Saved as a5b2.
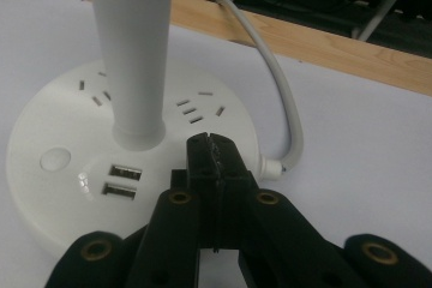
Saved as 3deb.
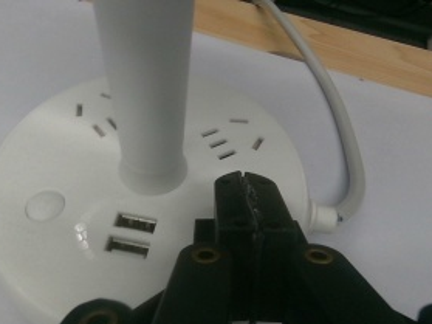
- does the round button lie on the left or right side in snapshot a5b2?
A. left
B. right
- A
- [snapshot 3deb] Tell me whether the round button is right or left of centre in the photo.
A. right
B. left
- B
